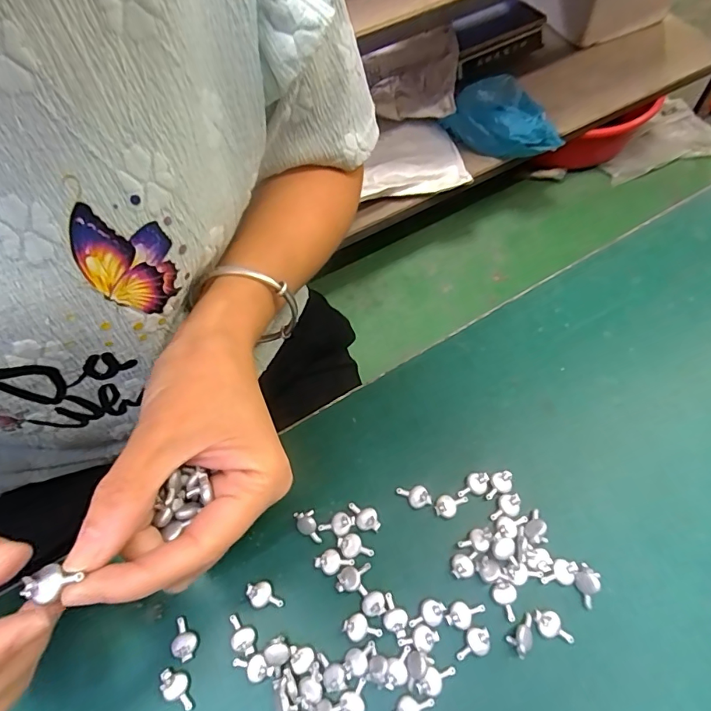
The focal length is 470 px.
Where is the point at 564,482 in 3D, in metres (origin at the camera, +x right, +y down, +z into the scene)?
(0.109, 0.066, 0.244)

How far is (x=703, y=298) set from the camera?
291mm

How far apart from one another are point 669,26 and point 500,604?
1757mm

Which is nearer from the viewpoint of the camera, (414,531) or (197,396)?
(197,396)

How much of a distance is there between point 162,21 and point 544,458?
10.14 inches

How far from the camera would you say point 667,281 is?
300 mm

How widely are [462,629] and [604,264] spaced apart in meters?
0.237

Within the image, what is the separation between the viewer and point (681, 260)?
306 mm

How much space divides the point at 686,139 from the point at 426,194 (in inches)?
35.21

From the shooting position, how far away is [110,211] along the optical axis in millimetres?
182

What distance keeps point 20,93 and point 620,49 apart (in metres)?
1.680

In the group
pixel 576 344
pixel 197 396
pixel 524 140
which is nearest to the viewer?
pixel 197 396

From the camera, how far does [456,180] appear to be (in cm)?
106.7

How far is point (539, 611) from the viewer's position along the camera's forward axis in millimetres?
212

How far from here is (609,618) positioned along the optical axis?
21.2cm

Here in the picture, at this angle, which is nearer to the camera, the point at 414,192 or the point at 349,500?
the point at 349,500

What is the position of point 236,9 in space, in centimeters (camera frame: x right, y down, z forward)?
(-5.0, -14.5, 19.5)

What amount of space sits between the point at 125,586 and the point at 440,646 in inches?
5.45

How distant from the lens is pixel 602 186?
1.307m

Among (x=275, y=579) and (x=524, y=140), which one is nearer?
(x=275, y=579)

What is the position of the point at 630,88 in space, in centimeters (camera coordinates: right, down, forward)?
(78.3, -76.0, 132.8)

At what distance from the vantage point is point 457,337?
28.5 centimetres

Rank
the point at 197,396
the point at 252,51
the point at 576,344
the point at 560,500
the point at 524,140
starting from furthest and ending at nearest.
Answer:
1. the point at 524,140
2. the point at 576,344
3. the point at 560,500
4. the point at 252,51
5. the point at 197,396
